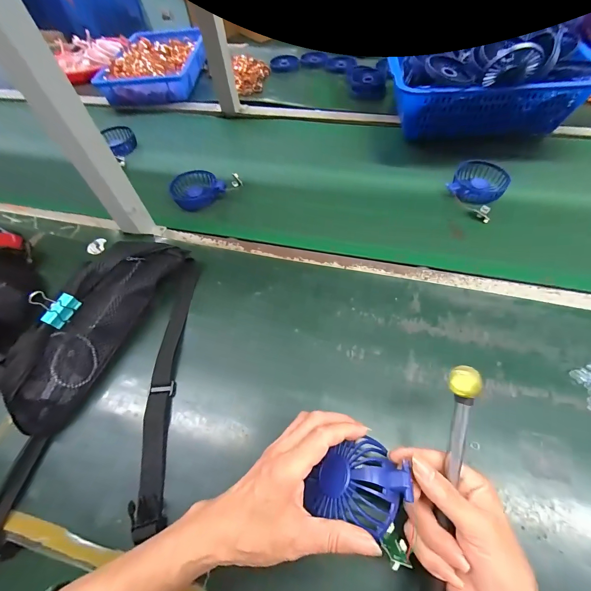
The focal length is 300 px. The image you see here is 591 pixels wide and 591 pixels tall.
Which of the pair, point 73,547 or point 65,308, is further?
point 65,308

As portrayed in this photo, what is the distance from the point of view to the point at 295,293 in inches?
17.46

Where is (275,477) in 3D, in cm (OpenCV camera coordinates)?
(-1.6, 14.5, 23.9)

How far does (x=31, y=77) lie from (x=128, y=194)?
0.17 metres

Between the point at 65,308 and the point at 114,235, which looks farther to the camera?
the point at 114,235

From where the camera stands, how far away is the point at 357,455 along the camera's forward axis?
265mm

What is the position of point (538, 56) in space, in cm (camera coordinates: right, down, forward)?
(38.6, -38.1, 47.8)

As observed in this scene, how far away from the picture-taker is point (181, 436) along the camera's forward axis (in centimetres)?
35.5

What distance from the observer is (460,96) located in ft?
1.74

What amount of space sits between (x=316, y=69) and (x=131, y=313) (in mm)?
823

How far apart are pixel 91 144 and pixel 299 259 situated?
31.9 cm

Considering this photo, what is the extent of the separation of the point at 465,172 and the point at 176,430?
604mm

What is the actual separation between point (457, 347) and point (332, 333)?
0.16 m

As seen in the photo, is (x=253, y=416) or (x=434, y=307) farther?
(x=434, y=307)

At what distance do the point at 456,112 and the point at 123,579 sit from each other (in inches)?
30.57

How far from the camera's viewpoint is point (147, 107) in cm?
79.3

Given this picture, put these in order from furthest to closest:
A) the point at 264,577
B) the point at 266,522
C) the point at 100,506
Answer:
the point at 100,506, the point at 264,577, the point at 266,522

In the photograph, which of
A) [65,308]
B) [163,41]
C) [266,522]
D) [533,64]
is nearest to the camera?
[266,522]

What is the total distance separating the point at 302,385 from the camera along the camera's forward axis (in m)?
0.38

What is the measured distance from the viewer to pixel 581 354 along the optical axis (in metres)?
0.37

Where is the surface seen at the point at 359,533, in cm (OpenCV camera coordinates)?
(4.8, 17.9, 22.5)

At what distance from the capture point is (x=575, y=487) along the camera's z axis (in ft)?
1.00

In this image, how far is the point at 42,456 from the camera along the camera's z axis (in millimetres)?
354
